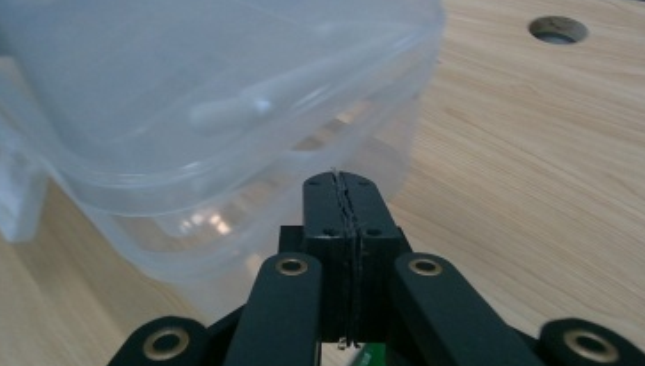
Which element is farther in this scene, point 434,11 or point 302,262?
point 434,11

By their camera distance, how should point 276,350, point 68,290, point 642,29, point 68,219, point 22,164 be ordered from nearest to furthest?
point 276,350 → point 22,164 → point 68,290 → point 68,219 → point 642,29

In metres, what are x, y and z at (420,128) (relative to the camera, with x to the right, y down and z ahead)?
(0.075, -0.042, 0.303)

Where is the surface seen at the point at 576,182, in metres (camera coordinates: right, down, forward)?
(0.167, -0.001, 0.262)

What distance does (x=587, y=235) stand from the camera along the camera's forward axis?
0.780ft

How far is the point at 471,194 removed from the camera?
0.261m

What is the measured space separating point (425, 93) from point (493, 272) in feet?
0.536

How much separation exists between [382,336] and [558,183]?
0.230m

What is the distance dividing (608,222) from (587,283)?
4.7 centimetres

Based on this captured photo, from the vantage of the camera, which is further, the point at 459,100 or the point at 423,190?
the point at 459,100

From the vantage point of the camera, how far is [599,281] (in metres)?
0.220

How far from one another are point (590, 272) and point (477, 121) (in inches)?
5.12

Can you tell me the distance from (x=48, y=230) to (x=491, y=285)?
29.7cm

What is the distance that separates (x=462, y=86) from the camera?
331 millimetres

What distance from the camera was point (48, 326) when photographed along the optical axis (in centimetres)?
22.3

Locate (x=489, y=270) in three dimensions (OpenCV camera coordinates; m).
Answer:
(0.096, 0.051, 0.227)

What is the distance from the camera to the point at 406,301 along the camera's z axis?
0.224ft

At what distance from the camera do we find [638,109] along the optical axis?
0.299 meters

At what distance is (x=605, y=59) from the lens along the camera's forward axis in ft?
1.108

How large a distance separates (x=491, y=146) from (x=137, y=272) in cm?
25.9

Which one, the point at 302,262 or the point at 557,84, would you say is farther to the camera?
the point at 557,84

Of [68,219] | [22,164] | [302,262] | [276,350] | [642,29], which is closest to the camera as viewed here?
[276,350]

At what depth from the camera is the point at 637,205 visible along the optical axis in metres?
0.248
